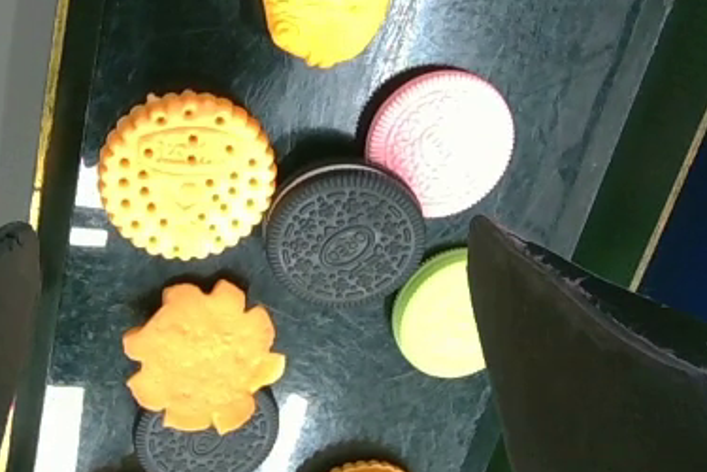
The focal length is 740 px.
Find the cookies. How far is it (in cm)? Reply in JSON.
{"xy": [183, 174], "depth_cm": 19.9}
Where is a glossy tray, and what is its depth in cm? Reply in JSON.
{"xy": [59, 142], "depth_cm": 18.7}
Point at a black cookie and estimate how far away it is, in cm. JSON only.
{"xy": [340, 235], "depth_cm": 20.6}
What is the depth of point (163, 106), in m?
0.193
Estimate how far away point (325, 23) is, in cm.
18.2
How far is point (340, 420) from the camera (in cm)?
25.1
